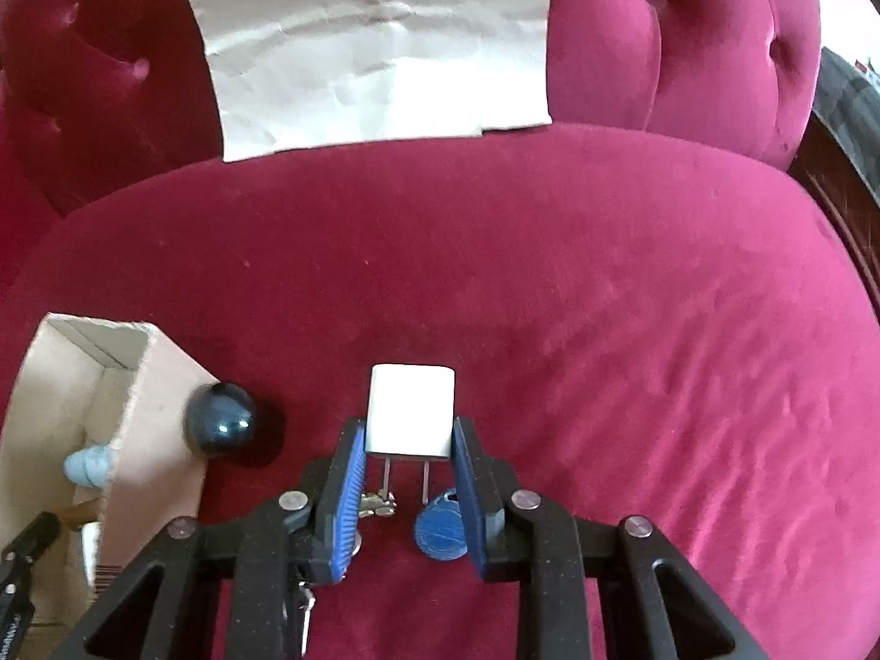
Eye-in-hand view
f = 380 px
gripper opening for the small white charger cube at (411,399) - 2.7 centimeters
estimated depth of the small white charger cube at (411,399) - 11.7 centimeters
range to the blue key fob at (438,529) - 14.5 centimeters
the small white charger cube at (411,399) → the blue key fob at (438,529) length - 7.0 centimeters
